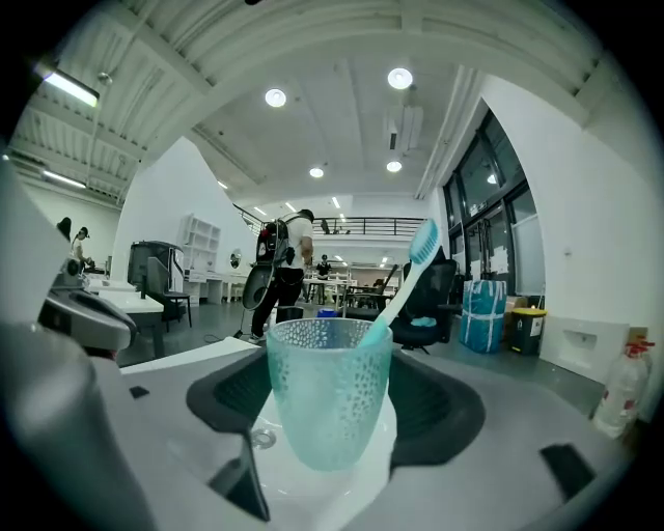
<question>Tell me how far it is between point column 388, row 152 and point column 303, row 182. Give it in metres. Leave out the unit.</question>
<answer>3.6</answer>
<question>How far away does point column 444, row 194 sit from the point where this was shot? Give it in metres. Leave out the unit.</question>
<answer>4.4</answer>
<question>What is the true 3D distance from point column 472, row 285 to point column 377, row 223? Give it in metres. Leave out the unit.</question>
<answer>4.8</answer>
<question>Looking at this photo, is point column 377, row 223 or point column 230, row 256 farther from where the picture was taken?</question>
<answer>point column 377, row 223</answer>
